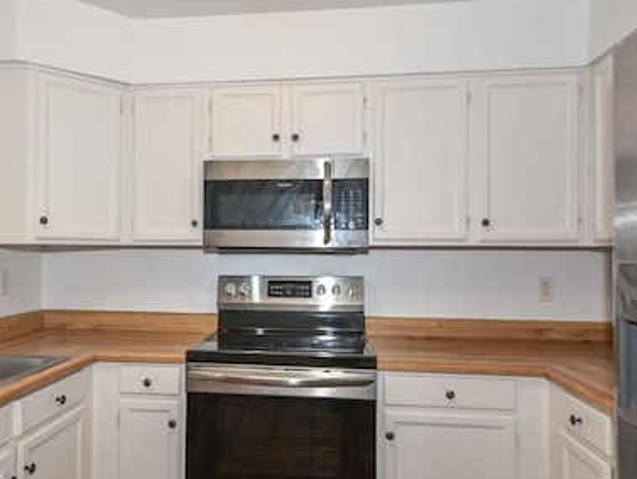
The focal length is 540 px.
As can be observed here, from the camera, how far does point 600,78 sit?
232 cm

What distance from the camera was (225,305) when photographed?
2608 mm

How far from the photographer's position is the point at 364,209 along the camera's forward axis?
236 centimetres

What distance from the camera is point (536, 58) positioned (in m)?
2.41

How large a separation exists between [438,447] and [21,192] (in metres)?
1.99

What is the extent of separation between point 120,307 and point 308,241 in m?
1.15

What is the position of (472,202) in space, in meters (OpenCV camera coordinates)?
(0.66, -0.16, 2.42)

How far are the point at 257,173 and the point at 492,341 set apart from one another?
1.35m

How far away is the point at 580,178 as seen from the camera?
2.39 meters

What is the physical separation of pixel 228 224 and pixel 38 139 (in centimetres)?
89

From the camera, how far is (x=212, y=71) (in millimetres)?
2476

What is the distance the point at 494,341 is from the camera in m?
2.63

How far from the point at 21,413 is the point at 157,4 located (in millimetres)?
1753

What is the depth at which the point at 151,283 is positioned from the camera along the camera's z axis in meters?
2.79

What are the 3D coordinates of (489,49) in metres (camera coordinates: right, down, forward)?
(0.72, -0.81, 2.42)

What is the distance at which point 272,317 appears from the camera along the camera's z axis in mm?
2588

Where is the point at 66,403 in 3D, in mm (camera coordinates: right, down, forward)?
(-951, 618, 1945)

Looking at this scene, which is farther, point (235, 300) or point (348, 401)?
point (235, 300)

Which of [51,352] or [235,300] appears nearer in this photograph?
[51,352]

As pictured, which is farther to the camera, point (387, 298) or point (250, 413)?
point (387, 298)

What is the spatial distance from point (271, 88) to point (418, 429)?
1.57 metres
